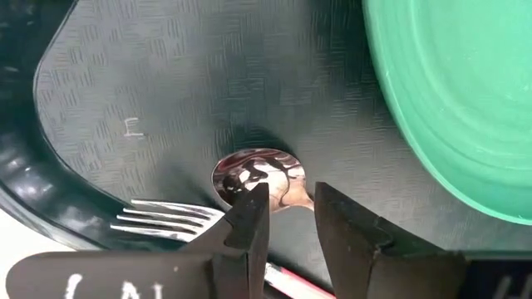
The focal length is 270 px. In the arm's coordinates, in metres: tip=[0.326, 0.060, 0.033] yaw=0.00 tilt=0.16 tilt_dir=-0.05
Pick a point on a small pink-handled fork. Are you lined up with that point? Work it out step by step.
Small pink-handled fork: at (170, 220)
Spot straight below the gripper: (278, 168)
Gap right in the picture ≈ -0.058 m
Gap up in the picture ≈ -0.031 m
Picture right, in the arm's axes = (cos(yaw), sin(yaw)) = (cos(0.00), sin(0.00)) = (1.000, 0.000)
Picture up, in the arm's axes = (-sin(yaw), cos(yaw)) = (0.000, 1.000)
Move = gap right × picture right + gap up × picture up = -0.058 × (1.000, 0.000) + (-0.031) × (0.000, 1.000) = (-0.058, -0.031) m
New position = tip + move = (0.326, 0.060) + (-0.058, -0.031) = (0.268, 0.029) m
Length of the move = √((-0.058)² + (-0.031)²) = 0.066 m
Lined up (within 0.02 m)? 0.066 ≥ 0.02, so no
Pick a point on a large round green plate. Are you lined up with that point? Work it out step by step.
Large round green plate: at (453, 100)
Spot straight below the gripper: (278, 168)
Gap right in the picture ≈ 0.093 m
Gap up in the picture ≈ 0.032 m
Picture right, in the arm's axes = (cos(yaw), sin(yaw)) = (cos(0.00), sin(0.00)) = (1.000, 0.000)
Picture up, in the arm's axes = (-sin(yaw), cos(yaw)) = (0.000, 1.000)
Move = gap right × picture right + gap up × picture up = 0.093 × (1.000, 0.000) + 0.032 × (0.000, 1.000) = (0.093, 0.032) m
New position = tip + move = (0.326, 0.060) + (0.093, 0.032) = (0.419, 0.092) m
Length of the move = √(0.093² + 0.032²) = 0.098 m
Lined up (within 0.02 m)? 0.098 ≥ 0.02, so no
